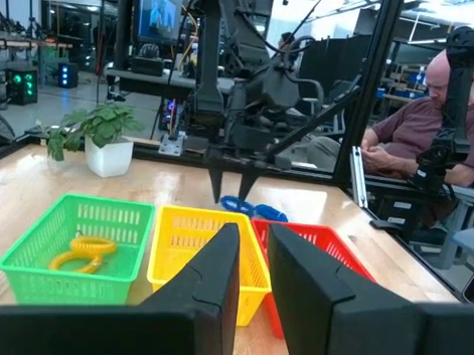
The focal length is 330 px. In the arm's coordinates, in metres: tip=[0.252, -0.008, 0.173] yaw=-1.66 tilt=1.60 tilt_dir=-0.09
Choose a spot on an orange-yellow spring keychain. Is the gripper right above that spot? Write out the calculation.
Orange-yellow spring keychain: at (81, 251)
Going straight down, the gripper lands: below the image
Gap right in the image ≈ -0.141 m
Gap up in the image ≈ 0.218 m
Image right, in the arm's axes = (cos(yaw), sin(yaw)) = (cos(-1.66), sin(-1.66)) = (-0.089, -0.996)
Image up, in the arm's axes = (-sin(yaw), cos(yaw)) = (0.996, -0.089)
Move = gap right · image right + gap up · image up = -0.141 · (-0.089, -0.996) + 0.218 · (0.996, -0.089) = (0.230, 0.121) m
Goal = tip + move = (0.252, -0.008) + (0.230, 0.121) = (0.482, 0.113) m
Length of the move = √(0.230² + 0.121²) = 0.260 m
Lined up (within 0.02 m)? 0.260 ≥ 0.02, so no
